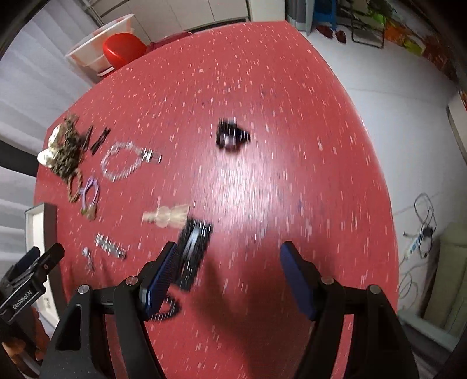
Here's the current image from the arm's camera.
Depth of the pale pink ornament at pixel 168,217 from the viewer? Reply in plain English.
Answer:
Roughly 18.0 centimeters.
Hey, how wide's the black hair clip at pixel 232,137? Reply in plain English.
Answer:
About 3.6 centimeters across.
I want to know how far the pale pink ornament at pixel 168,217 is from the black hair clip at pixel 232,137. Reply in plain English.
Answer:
approx 10.4 centimeters
